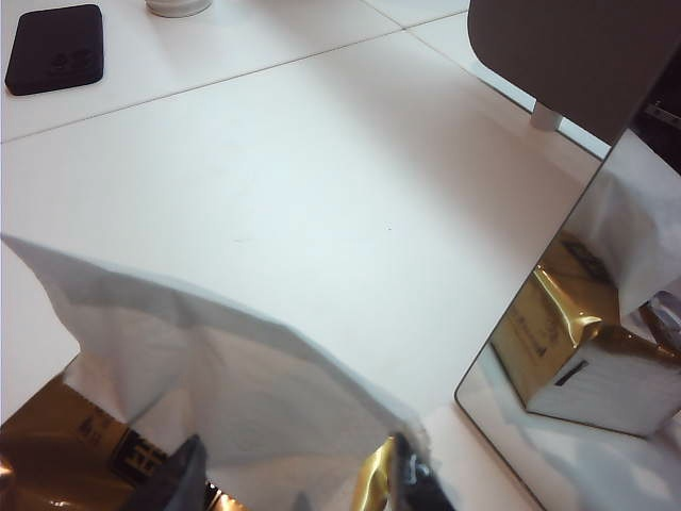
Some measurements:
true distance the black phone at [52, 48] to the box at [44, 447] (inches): 17
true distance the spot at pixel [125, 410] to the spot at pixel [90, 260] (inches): 7
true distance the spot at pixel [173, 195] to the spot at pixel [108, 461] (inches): 9
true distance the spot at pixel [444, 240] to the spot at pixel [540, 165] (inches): 4
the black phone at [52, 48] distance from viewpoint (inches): 18
